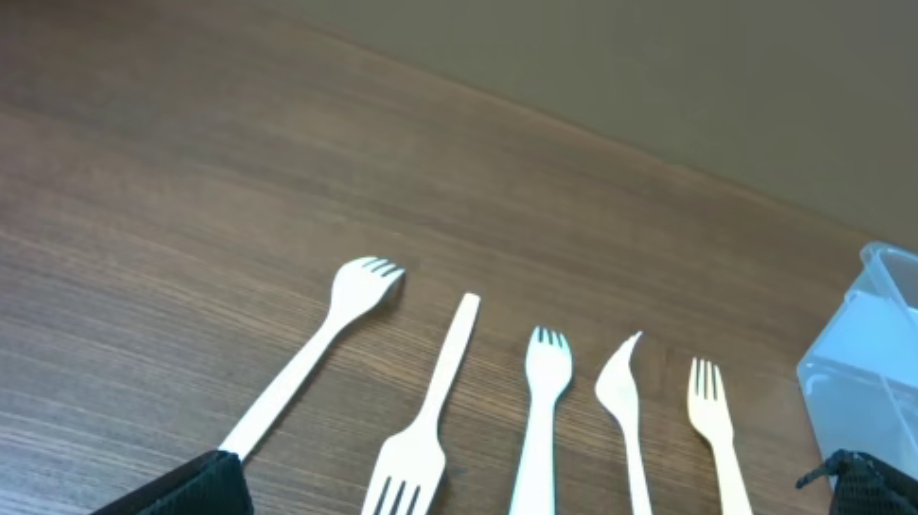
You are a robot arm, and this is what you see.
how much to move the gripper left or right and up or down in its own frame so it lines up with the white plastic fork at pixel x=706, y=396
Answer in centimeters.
9.6 to the right; 15.5 down
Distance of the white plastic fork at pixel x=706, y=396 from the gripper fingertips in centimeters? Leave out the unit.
28.4
